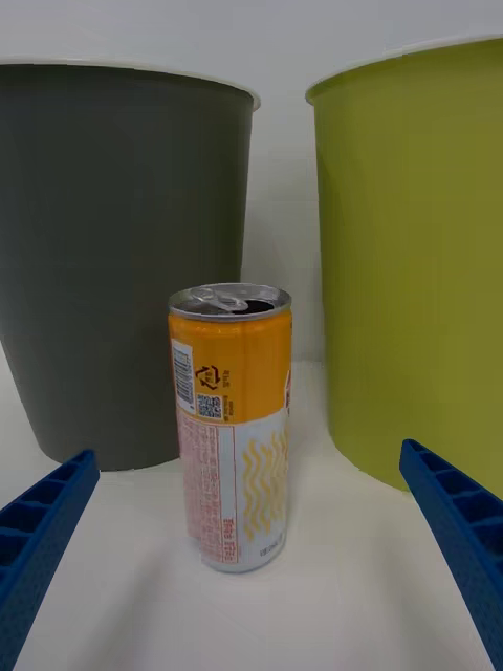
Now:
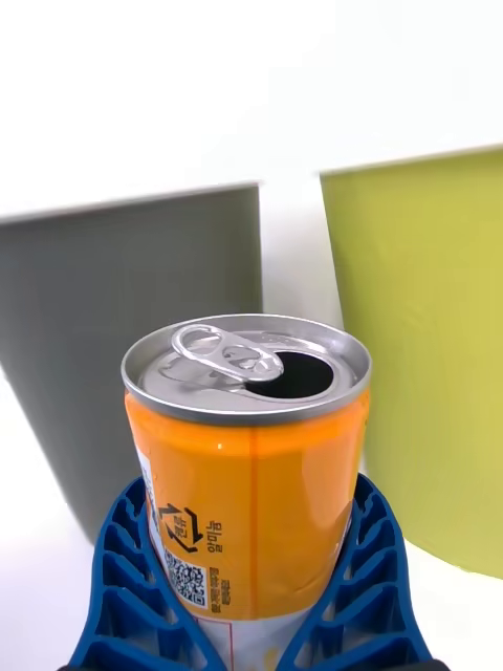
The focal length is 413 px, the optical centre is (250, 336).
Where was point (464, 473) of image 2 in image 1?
[419, 392]
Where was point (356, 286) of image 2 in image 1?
[337, 204]
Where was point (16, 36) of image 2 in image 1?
out of view
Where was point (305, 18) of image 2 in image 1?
out of view
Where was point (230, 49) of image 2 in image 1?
out of view
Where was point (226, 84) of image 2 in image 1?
[231, 20]
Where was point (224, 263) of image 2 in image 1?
[212, 165]
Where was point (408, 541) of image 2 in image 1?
[359, 470]
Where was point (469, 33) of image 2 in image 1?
out of view
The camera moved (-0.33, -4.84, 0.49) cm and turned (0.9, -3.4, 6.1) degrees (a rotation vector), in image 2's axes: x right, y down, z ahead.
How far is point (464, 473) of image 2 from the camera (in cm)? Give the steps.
Same point in image 1: (419, 392)
Lens distortion: small
Corrected for the turn = (419, 392) rotated by (-0.9, 3.4, -6.1) degrees = (454, 380)
Disparity in y = 380 − 473 = -93 px
Pixels from centre = 380 − 336 = 44 px
Depth = (focal length × move down − pixels from centre × move ahead) / disparity = (413 × (-4.84) − 44 × 0.49) / (-93) = (-1998.92 − 21.56) / (-93) = -2020.48 / (-93) = 21.7 cm
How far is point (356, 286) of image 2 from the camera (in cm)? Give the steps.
Same point in image 1: (337, 204)
Lens distortion: small
Corrected for the turn = (337, 204) rotated by (-0.9, 3.4, -6.1) degrees = (348, 200)
Disparity in y = 200 − 286 = -86 px
Pixels from centre = 200 − 336 = -136 px
Depth = (focal length × move down − pixels from centre × move ahead) / disparity = (413 × (-4.84) − (-136) × 0.49) / (-86) = (-1998.92 − (-66.64)) / (-86) = -1932.28 / (-86) = 22.5 cm
